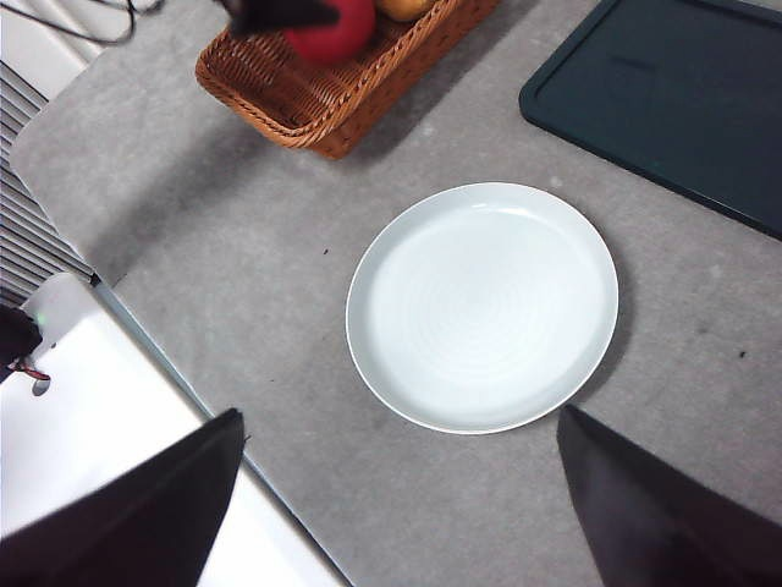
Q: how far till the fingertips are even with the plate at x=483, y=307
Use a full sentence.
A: Depth-wise, along the approach, the plate at x=483, y=307 lies in front of the fingers by 0.250 m.
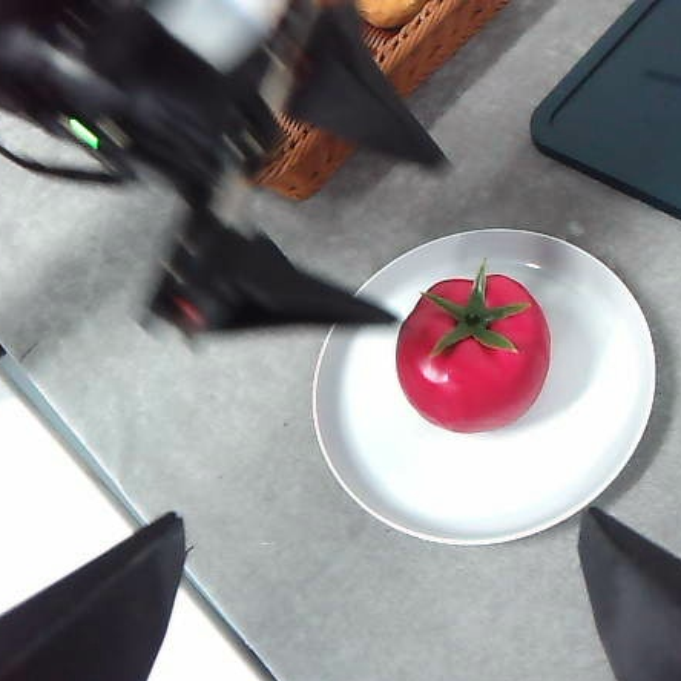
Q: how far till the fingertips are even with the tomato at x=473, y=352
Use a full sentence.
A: Depth-wise, along the approach, the tomato at x=473, y=352 lies in front of the fingers by 0.202 m.
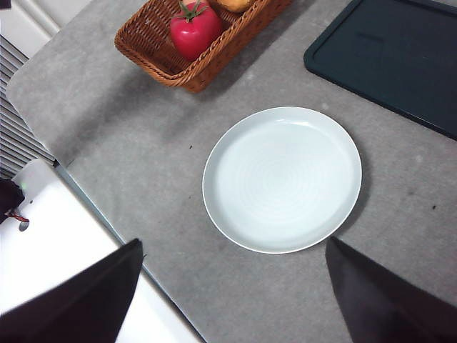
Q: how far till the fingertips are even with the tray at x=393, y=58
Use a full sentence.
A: Depth-wise, along the approach, the tray at x=393, y=58 lies in front of the fingers by 0.322 m.
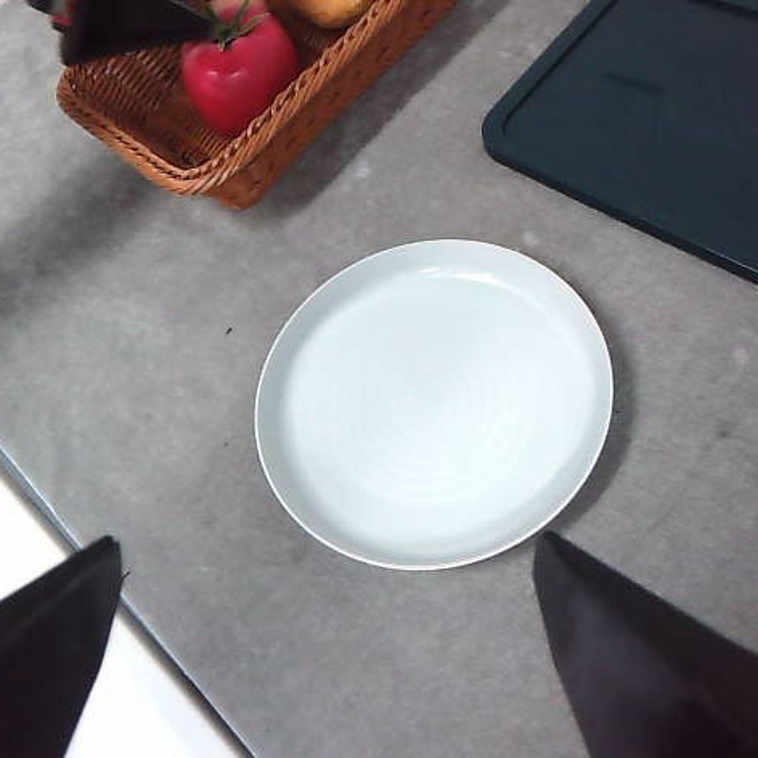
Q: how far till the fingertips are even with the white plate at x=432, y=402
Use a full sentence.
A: Depth-wise, along the approach, the white plate at x=432, y=402 lies in front of the fingers by 0.250 m.
